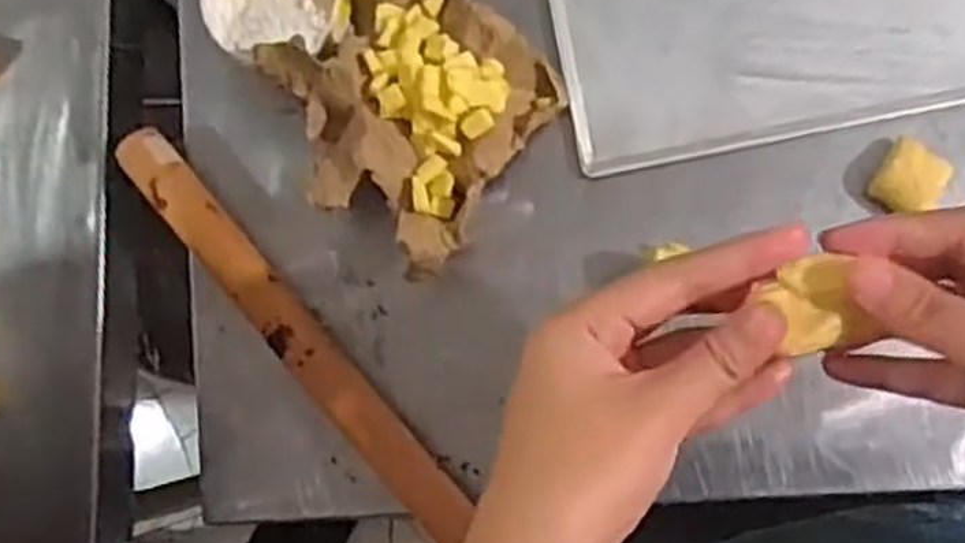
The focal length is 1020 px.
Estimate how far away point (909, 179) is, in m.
0.532
